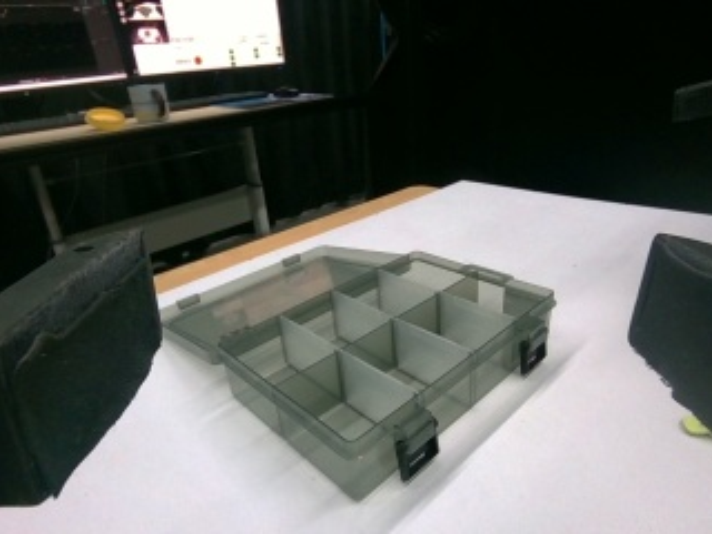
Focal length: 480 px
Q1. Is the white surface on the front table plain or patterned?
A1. Plain, with no pattern

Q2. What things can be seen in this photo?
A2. A see-through divided plastic case on a white-covered table, two dark gripper fingers, and a desk behind with lit screens, a mug and a yellow object.

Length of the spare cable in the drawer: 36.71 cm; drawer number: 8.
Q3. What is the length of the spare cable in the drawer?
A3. The spare cable in the drawer is 36.71 cm long.

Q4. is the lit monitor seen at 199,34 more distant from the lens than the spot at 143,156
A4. No.

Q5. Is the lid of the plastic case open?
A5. Yes, it is open.

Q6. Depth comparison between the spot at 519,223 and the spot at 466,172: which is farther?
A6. The spot at 466,172.

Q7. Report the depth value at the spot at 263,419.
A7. Approx. 0.29 m.

